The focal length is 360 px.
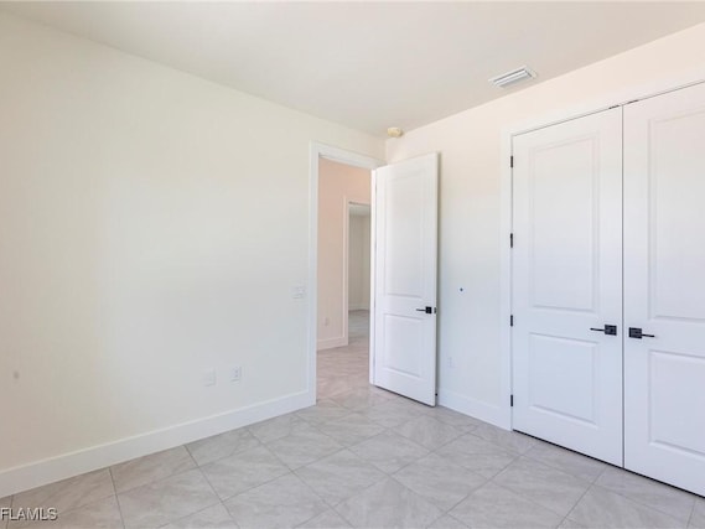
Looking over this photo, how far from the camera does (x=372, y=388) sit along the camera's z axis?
3888mm

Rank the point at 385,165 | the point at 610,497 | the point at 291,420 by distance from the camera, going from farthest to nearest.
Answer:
the point at 385,165, the point at 291,420, the point at 610,497

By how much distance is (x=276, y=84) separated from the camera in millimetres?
2865

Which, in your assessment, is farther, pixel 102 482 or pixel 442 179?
pixel 442 179

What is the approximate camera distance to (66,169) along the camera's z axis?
2307 mm

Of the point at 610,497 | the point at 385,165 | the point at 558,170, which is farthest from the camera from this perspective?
the point at 385,165

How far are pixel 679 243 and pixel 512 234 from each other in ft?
3.37

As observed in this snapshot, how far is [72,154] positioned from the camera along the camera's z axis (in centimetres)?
233

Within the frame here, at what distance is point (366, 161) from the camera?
3843mm

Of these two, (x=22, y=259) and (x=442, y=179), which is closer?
(x=22, y=259)

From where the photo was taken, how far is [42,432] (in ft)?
7.34

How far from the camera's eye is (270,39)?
2.28m

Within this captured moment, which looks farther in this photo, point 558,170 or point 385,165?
point 385,165

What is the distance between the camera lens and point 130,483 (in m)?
2.23

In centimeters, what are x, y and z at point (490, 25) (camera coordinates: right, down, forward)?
(80, -138, 206)

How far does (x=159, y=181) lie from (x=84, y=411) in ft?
5.16

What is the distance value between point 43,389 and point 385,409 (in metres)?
2.47

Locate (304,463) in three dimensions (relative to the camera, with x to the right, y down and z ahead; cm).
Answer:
(-31, 132, 242)

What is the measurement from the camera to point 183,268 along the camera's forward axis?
274 cm

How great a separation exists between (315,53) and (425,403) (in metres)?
3.04

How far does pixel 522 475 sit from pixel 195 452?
2.19 metres

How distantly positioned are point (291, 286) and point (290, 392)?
3.11 feet

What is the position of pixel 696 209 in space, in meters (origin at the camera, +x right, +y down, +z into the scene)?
(1.98, -0.31, 1.99)
